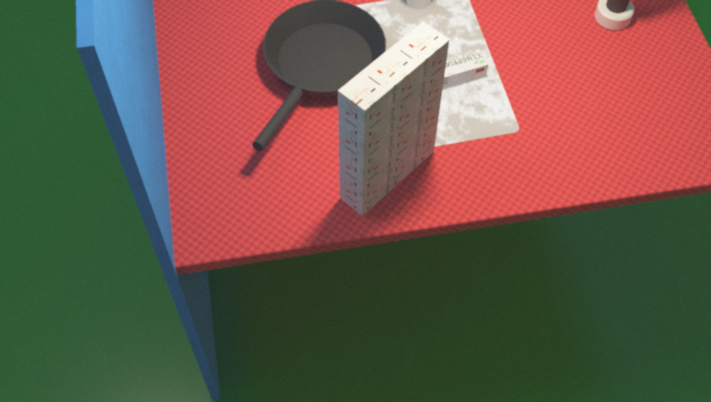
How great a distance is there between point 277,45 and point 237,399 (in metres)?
0.818

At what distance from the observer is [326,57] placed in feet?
5.776

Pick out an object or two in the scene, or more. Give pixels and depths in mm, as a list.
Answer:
- box (390, 117): 1399 mm

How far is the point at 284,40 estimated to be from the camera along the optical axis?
1.781 meters

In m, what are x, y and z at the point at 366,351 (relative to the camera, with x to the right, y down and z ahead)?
(0.027, 0.356, 2.096)

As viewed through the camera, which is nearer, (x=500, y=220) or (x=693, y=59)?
(x=500, y=220)

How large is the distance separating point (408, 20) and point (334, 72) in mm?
209

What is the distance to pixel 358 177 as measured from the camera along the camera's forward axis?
1477mm

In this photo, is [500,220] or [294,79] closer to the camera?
[500,220]

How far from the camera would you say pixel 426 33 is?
4.578 feet

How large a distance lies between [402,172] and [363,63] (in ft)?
0.941

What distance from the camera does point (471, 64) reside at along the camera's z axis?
1.710 m

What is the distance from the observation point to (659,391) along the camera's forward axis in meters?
2.047

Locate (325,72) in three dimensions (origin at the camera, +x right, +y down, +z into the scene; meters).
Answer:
(-0.058, -0.253, 1.739)

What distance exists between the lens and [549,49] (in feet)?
5.842

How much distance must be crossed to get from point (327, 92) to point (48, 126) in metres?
1.112

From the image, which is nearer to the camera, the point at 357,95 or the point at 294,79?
the point at 357,95

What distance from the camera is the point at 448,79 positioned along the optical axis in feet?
5.587
